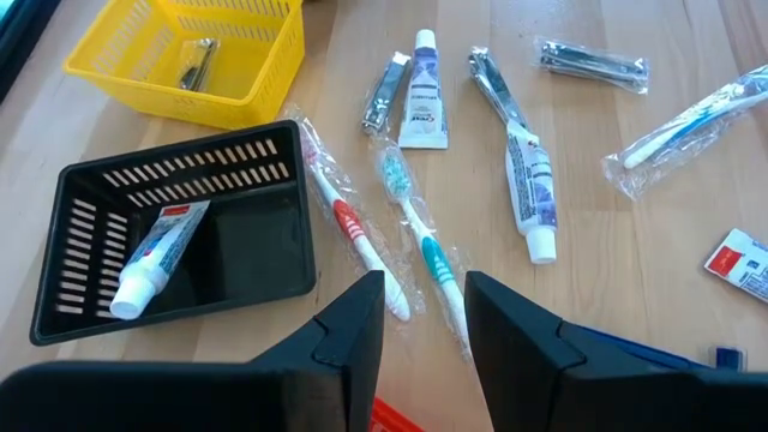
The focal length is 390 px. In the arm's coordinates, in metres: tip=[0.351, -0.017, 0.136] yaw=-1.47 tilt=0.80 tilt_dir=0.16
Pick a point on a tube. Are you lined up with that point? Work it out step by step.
Tube: at (150, 257)
Going straight down, the gripper lands at: (419, 351)
Gap right in the picture ~ -0.154 m
Gap up in the picture ~ 0.047 m
Picture right, in the arm's axes = (cos(yaw), sin(yaw)) = (cos(-1.47), sin(-1.47)) = (0.101, -0.995)
Picture up, in the arm's axes = (-sin(yaw), cos(yaw)) = (0.995, 0.101)
Move = gap right * picture right + gap up * picture up = -0.154 * (0.101, -0.995) + 0.047 * (0.995, 0.101) = (0.031, 0.158) m
Goal = tip + move = (0.351, -0.017) + (0.031, 0.158) = (0.382, 0.141) m
Distance to move = sqrt(0.031**2 + 0.158**2) = 0.161 m
Lined up (within 0.02 m)? 0.161 >= 0.02, so no
